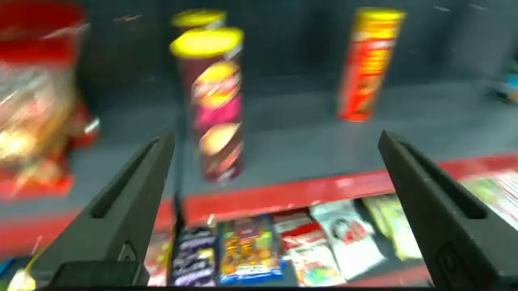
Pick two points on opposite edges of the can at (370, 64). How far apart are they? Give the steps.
Real size ≈ 7.4 cm
Edges: (347, 57), (385, 69)
Apparent size = √((385 − 347)² + (69 − 57)²) = 40 px
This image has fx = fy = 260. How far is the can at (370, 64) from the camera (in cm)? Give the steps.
Distance = focal length × real size / apparent size = 260 × 7.4 / 40 = 48.1 cm
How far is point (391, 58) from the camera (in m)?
0.670
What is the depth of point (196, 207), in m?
0.385
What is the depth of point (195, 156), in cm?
45.7
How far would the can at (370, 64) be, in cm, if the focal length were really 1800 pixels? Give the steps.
Distance = focal length × real size / apparent size = 1800 × 7.4 / 40 = 333.0 cm
